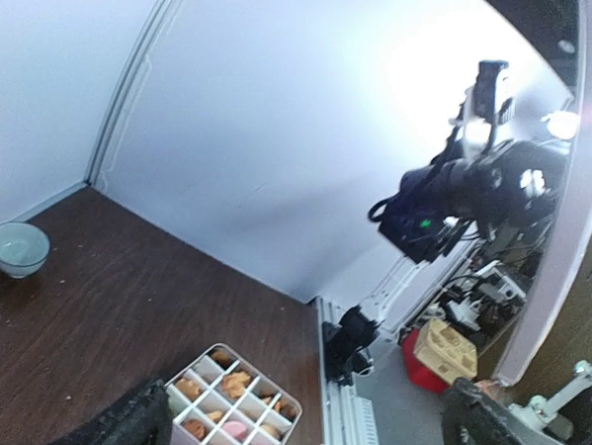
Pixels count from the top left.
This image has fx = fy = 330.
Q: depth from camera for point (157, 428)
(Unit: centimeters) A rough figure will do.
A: It's roughly 8 cm from the lens.
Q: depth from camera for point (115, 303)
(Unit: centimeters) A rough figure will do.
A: It's roughly 53 cm from the lens.
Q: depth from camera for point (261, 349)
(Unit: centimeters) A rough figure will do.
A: It's roughly 67 cm from the lens.
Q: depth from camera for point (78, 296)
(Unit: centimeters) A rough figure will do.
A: It's roughly 48 cm from the lens.
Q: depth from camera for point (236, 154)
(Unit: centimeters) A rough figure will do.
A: It's roughly 79 cm from the lens.
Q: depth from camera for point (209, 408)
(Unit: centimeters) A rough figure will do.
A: It's roughly 42 cm from the lens.
